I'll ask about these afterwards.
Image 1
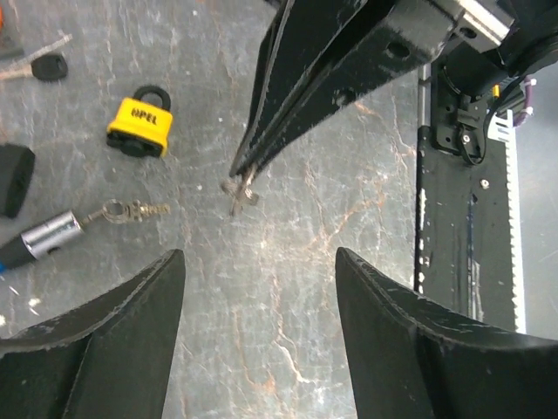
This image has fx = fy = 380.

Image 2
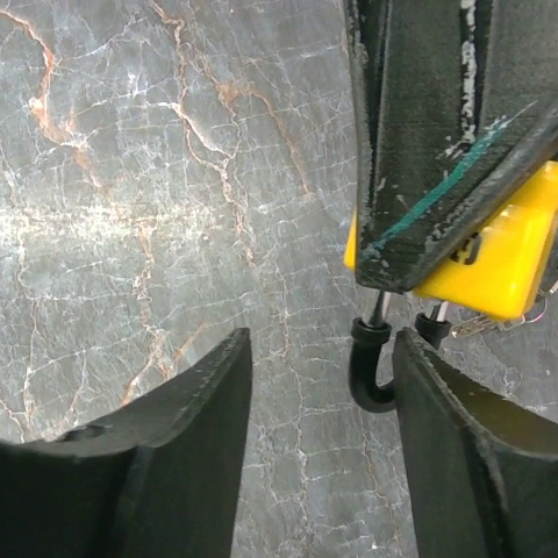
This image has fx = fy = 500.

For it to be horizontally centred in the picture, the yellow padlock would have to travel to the left.
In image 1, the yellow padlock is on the left.
